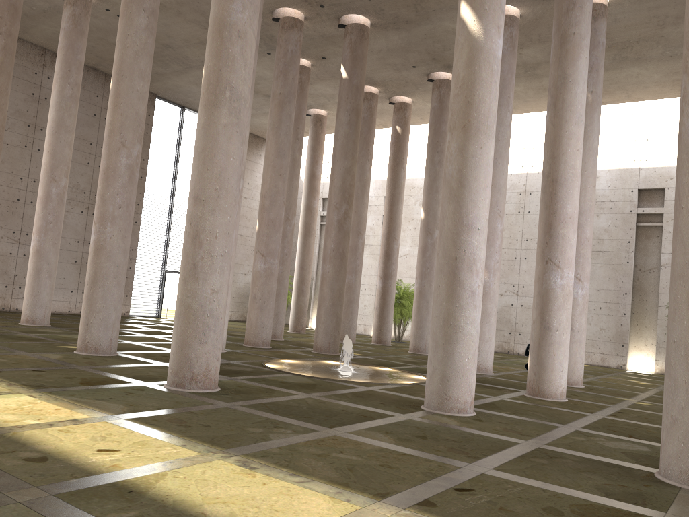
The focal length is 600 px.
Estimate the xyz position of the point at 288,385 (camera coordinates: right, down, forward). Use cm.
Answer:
(-101, 230, 1081)

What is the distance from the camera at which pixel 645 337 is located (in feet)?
78.1

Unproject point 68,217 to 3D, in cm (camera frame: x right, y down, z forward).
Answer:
(-1148, -170, 2486)

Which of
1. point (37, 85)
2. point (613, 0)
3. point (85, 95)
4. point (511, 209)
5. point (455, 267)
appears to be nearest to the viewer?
point (455, 267)

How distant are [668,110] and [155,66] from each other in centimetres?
2111

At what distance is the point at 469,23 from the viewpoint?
990 cm

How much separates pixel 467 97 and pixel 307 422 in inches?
226

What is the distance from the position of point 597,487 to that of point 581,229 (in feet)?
35.5

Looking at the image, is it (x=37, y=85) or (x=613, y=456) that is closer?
(x=613, y=456)

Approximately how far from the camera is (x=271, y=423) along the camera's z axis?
7.43 metres

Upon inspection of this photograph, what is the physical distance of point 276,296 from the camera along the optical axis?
21755 mm

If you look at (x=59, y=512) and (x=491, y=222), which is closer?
(x=59, y=512)

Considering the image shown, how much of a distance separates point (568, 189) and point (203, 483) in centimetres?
1024

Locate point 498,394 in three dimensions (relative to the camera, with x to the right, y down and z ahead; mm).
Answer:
(3197, 2821, 12355)

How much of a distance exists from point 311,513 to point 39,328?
15488 millimetres

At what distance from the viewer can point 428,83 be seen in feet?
77.4

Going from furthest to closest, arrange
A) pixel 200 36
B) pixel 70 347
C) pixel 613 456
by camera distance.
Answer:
pixel 200 36 > pixel 70 347 > pixel 613 456

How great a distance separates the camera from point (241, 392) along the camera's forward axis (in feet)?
31.4

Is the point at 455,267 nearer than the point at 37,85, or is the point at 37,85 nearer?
the point at 455,267

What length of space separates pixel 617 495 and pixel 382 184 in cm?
2661

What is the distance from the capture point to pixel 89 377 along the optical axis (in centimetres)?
952

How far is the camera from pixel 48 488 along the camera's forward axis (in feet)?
14.6

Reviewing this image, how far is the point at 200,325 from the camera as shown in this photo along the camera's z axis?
9239mm
